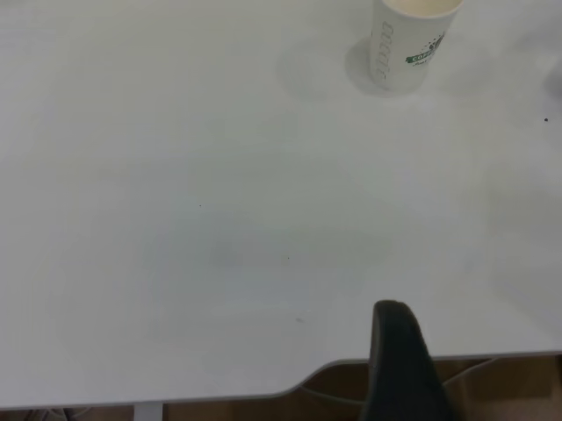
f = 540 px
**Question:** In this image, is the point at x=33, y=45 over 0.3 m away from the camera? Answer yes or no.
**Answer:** yes

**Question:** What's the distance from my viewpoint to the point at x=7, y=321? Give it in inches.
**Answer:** 18.9

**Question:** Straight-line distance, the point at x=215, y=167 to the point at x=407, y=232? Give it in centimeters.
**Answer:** 20.4

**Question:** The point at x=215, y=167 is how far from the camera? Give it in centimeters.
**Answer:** 55.3

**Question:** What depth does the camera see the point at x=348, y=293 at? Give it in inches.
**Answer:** 19.4

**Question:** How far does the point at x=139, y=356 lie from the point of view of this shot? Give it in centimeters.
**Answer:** 46.6

